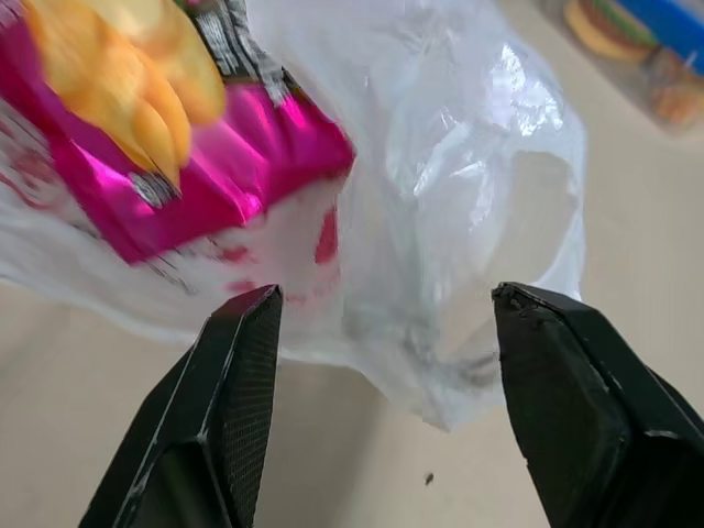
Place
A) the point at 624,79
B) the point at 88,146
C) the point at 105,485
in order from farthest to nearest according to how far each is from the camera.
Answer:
1. the point at 624,79
2. the point at 88,146
3. the point at 105,485

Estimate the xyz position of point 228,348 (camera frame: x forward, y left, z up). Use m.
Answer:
(0.070, 0.019, -0.014)

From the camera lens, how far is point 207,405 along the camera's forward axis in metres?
0.061

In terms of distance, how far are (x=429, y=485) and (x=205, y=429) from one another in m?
0.123

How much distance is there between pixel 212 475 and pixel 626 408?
58mm

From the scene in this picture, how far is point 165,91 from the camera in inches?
7.06

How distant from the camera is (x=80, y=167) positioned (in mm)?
153

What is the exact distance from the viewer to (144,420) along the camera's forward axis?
0.061 meters

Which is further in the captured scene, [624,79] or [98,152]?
[624,79]

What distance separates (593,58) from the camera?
1.264 feet

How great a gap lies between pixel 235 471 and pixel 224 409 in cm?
1.1

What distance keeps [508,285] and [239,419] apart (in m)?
0.063

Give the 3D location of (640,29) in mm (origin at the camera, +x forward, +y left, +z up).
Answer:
(328, -225, 179)

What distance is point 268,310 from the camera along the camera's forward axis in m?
0.089

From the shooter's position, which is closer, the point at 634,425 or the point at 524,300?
the point at 634,425

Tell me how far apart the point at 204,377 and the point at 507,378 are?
0.063m

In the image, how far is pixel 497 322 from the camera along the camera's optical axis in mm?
101

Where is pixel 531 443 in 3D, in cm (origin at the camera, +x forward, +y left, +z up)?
(7.9, -3.4, -3.3)

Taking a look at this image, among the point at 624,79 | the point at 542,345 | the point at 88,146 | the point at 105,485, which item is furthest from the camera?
the point at 624,79

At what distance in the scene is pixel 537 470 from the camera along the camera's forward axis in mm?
77

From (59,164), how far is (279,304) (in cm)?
11.0

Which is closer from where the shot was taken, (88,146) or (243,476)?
(243,476)

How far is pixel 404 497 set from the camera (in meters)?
0.154
